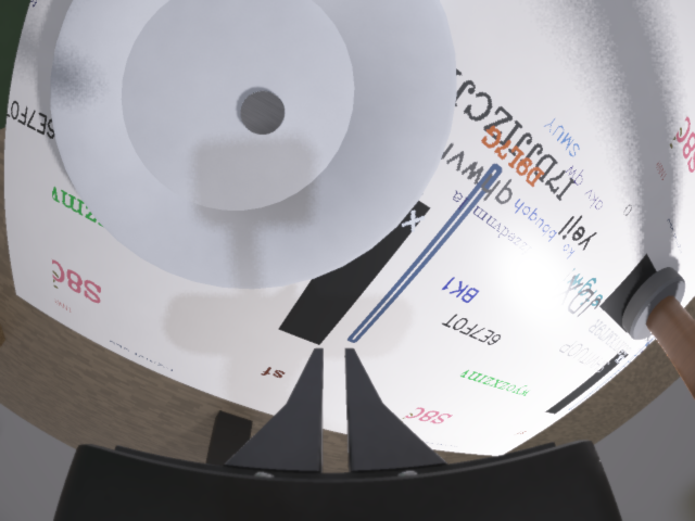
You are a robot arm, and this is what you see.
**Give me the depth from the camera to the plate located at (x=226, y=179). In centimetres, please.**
approx. 17.1 centimetres

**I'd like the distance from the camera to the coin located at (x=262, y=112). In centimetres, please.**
approx. 15.0 centimetres

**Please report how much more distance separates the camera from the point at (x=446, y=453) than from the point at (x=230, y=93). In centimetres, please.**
approx. 206.4 centimetres

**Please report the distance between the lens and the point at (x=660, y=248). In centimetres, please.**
approx. 21.5 centimetres

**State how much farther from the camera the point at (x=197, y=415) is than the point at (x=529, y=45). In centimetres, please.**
approx. 162.7 centimetres

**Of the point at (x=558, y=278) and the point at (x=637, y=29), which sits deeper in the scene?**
the point at (x=558, y=278)

